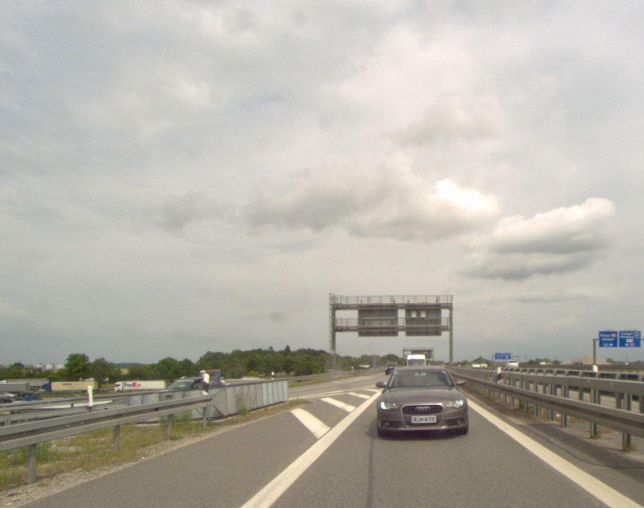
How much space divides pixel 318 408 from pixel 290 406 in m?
1.73

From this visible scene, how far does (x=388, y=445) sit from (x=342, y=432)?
2.19 meters

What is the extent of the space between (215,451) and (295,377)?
3121 centimetres

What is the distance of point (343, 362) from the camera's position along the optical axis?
209ft

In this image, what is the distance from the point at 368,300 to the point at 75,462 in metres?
54.9

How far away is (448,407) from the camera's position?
10.2 m

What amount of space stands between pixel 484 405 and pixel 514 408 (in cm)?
243

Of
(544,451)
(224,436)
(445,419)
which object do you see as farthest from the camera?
(224,436)

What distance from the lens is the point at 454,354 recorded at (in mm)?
59433

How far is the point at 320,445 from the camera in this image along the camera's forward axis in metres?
9.29

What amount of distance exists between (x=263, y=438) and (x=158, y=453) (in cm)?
219

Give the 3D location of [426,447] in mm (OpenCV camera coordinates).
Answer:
(2058, 3755, 8831)

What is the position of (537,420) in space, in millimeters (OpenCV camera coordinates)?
(5736, 4281, 11562)

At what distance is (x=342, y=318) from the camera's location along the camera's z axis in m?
64.0

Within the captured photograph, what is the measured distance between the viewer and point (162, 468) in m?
7.92

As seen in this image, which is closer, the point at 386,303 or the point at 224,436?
the point at 224,436

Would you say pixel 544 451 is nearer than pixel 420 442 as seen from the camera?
Yes

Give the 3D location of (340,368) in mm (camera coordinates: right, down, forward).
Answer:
(2412, 14437, 60946)

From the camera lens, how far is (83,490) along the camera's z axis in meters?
6.82

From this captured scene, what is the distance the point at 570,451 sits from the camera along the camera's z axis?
24.8 ft

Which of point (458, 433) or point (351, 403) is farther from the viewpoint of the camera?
point (351, 403)

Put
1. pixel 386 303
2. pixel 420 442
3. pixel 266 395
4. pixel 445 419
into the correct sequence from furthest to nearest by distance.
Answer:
pixel 386 303
pixel 266 395
pixel 445 419
pixel 420 442

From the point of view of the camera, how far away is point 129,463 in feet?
27.6
